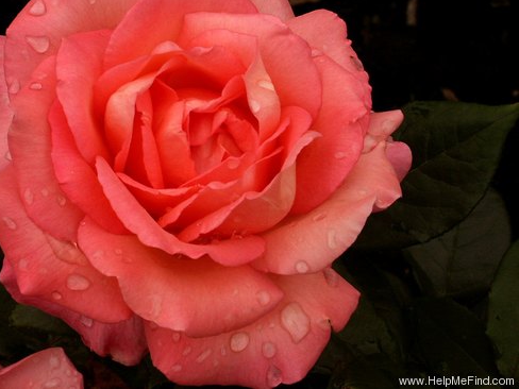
- How far is the dew drop at <295, 321> from the spot at <54, 230>? Report lengths in cm.
- roughly 5.8 cm
- depth of the dew drop at <295, 321>
Report lengths in cm.
- roughly 25.3 cm
- What's the straight distance from the pink petal fragment at <179, 286> over to the spot at <222, 60>? Report lengths in cm.
- roughly 5.2 cm
- How far does the pink petal fragment at <179, 286> lie from the point of view of this shot? Report lengths in cm.
- roughly 24.5 cm
- distance from the spot at <135, 288> to the spot at <115, 130>? Report lengths in cm.
- roughly 3.6 cm
- Taking 45 cm as the threshold, is the spot at <135, 288> beyond it from the camera? True or false?
- false
- What depth would a depth sensor at the camera report for the spot at <115, 130>? Report lengths in cm.
- roughly 24.7 cm
- How far away from the viewer does the spot at <54, 230> sit? Report lengths in cm.
- roughly 24.4 cm
